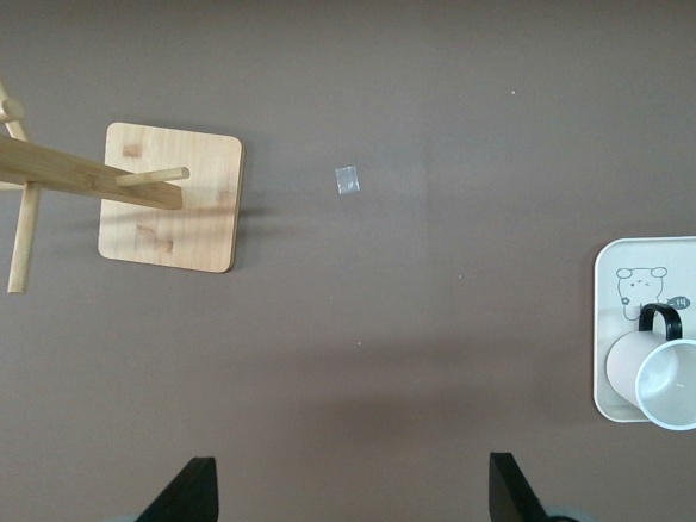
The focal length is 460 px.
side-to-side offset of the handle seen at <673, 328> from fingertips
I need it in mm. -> Right: 309 mm
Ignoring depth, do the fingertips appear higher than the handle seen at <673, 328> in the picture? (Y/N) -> N
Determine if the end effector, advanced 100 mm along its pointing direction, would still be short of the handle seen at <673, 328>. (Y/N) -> Y
